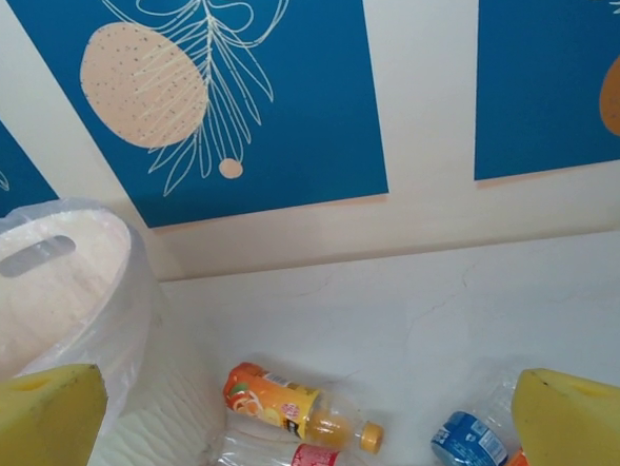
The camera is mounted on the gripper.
(1) Need the closer of the orange juice bottle located at [295, 403] and the point at [305, 258] to the camera.
Solution: The orange juice bottle located at [295, 403], I think.
(2) Tell me if the point at [198, 218] is nearer to the camera than 200 centimeters. Reply YES or NO.
Solution: YES
(3) From the camera, how far is the point at [304, 346]? Roughly is fine.
Solution: 61 centimeters or so.
(4) What distance is there between the orange juice bottle located at [295, 403] and the point at [265, 264]? Roughly is fine.
Solution: Around 32 centimeters.
(5) If I'm looking through this camera, how far away is the point at [459, 419]? Roughly is fine.
Solution: The camera is 43 centimeters from the point at [459, 419].
(6) Range to the point at [201, 45]? Roughly is fine.
Solution: Maybe 51 centimeters.
